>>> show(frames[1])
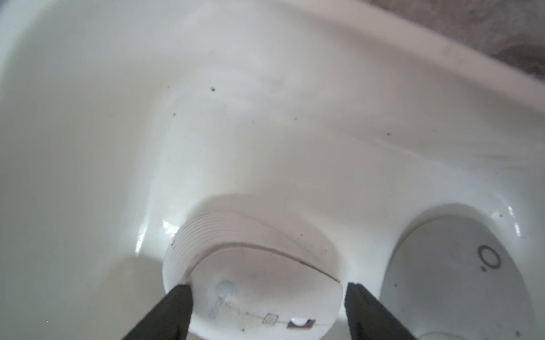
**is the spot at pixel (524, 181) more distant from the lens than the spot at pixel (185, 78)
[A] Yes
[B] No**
[A]

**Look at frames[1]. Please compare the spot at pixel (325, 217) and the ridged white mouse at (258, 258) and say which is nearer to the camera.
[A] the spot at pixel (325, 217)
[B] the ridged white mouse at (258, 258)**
[B]

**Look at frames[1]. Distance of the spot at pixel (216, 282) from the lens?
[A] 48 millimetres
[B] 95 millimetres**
[B]

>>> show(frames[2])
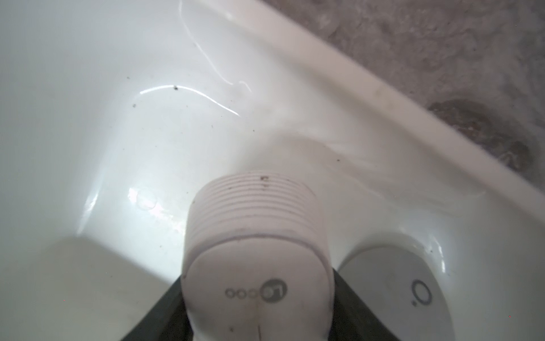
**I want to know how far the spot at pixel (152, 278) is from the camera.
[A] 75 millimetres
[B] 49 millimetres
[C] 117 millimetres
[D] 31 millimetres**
[C]

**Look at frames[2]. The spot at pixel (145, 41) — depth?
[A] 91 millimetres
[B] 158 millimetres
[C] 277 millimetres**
[A]

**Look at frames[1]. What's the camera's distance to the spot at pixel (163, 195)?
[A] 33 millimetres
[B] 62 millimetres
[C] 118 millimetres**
[C]

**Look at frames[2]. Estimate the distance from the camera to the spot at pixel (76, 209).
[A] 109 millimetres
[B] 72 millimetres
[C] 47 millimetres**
[A]

